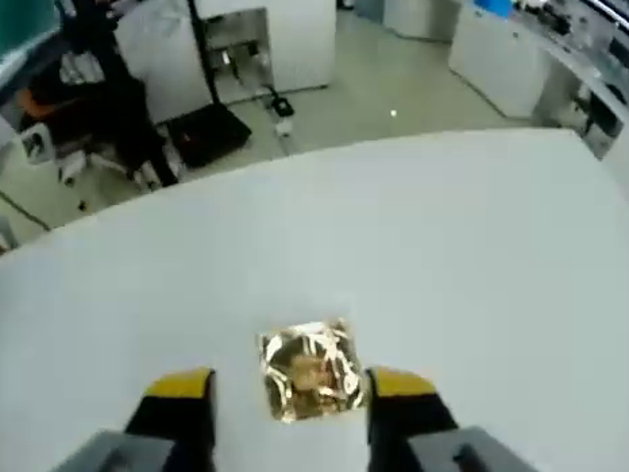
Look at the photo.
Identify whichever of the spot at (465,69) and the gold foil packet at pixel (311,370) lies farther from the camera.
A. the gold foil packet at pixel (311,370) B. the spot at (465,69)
B
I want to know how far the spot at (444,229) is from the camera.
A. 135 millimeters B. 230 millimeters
B
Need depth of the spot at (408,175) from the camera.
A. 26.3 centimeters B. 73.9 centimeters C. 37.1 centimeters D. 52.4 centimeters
A
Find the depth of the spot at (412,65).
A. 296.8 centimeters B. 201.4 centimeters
B
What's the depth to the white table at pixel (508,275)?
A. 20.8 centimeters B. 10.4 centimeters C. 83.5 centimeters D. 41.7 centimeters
A
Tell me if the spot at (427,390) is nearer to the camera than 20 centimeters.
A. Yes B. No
A
